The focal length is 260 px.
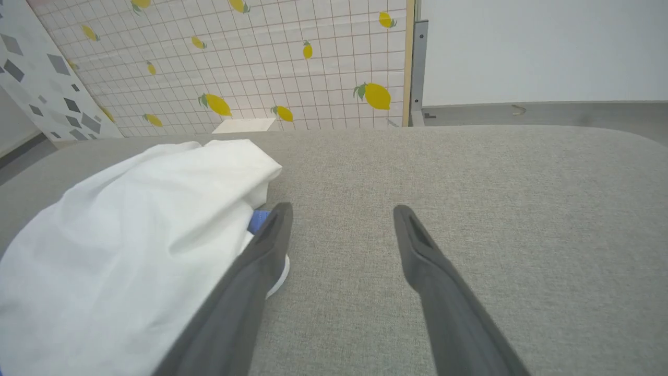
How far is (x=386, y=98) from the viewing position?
84.1 cm

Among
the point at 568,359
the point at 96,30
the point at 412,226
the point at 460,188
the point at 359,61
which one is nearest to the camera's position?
the point at 412,226

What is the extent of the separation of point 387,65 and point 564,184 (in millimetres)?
642

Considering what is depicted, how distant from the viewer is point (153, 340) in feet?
0.504

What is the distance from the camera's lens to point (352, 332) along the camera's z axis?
0.557 ft

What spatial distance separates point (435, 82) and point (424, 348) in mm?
993

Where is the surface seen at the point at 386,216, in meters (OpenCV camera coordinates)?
(0.049, 0.027, 0.237)

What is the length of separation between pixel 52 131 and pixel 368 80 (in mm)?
1643

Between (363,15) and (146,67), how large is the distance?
0.803 meters

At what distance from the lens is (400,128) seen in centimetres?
38.0

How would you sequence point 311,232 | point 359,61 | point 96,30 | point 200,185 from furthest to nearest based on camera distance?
point 96,30, point 359,61, point 311,232, point 200,185

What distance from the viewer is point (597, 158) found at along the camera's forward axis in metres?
0.277

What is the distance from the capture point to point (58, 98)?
1.098 m

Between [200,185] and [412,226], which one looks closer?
[412,226]

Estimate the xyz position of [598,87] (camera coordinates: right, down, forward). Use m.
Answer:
(0.927, -0.353, 0.859)

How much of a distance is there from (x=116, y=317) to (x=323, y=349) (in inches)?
5.23

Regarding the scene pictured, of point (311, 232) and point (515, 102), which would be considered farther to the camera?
point (515, 102)

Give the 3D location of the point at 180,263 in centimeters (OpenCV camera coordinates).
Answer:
(-10.4, 5.1, 17.2)

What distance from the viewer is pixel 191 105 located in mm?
1003

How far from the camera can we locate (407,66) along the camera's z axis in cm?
76.4

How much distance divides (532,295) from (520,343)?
0.037 metres

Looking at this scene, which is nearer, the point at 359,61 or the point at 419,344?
the point at 419,344

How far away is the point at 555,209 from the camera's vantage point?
226 mm
